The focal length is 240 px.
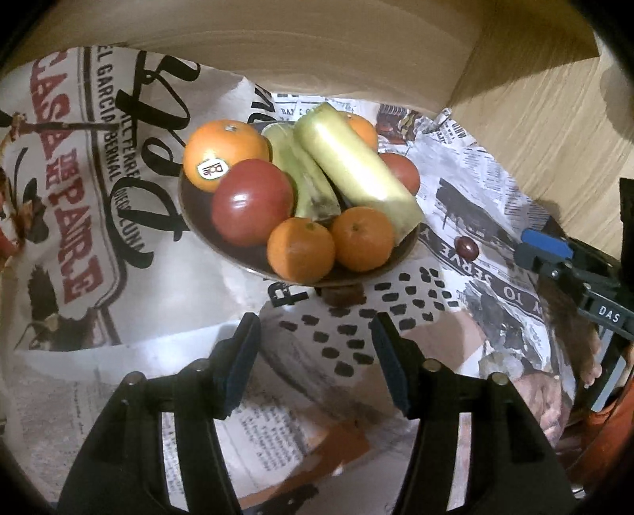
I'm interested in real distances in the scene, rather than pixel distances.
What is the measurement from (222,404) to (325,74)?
0.357 metres

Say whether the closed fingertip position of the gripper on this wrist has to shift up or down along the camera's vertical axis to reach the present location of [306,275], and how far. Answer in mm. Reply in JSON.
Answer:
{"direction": "up", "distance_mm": 25}

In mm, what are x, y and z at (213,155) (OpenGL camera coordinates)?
(-65, 62, -132)

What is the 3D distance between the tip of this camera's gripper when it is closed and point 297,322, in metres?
0.014

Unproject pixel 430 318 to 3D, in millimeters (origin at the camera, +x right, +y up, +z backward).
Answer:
(78, -44, -152)

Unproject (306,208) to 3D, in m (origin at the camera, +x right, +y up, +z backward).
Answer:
(-0.006, 0.027, -0.137)

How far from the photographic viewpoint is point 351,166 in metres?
0.147

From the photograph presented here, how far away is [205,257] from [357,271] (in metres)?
0.096

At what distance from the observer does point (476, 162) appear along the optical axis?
0.335 meters

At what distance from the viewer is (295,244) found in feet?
0.367

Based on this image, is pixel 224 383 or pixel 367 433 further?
pixel 367 433

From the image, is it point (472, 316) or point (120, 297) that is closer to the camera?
point (120, 297)

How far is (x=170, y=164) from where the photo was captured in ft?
0.614

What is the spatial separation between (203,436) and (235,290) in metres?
0.100

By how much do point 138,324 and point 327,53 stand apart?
0.349m

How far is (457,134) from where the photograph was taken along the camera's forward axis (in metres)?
0.354

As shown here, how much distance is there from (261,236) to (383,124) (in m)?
0.324

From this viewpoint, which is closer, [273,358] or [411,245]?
[273,358]

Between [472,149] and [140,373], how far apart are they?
0.490 m

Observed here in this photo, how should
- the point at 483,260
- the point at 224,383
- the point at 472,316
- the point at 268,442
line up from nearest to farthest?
the point at 224,383 < the point at 268,442 < the point at 472,316 < the point at 483,260

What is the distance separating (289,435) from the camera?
95mm

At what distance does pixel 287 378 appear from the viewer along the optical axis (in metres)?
0.115

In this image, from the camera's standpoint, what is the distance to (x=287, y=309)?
14.0 centimetres

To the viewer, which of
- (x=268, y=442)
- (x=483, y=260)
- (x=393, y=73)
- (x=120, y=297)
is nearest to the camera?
(x=268, y=442)

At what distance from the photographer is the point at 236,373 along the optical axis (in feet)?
0.254

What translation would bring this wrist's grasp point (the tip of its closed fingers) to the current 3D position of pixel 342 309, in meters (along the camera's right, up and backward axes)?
(0.016, 0.001, -0.017)

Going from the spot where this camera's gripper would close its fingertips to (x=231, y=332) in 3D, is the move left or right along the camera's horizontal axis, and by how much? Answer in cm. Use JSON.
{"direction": "left", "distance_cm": 4.8}
